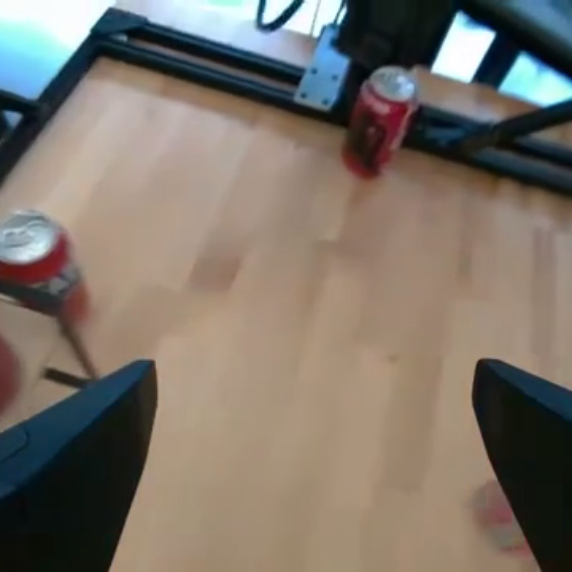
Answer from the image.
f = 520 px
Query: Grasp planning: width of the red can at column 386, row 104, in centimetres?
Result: The real-world width of the red can at column 386, row 104 is close to 6.5 centimetres.
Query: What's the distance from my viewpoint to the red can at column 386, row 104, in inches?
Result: The distance between the lens and the red can at column 386, row 104 is 21.7 inches.
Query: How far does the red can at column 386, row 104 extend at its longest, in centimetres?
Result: Taking its longest dimension, the red can at column 386, row 104 measures about 13.1 centimetres.
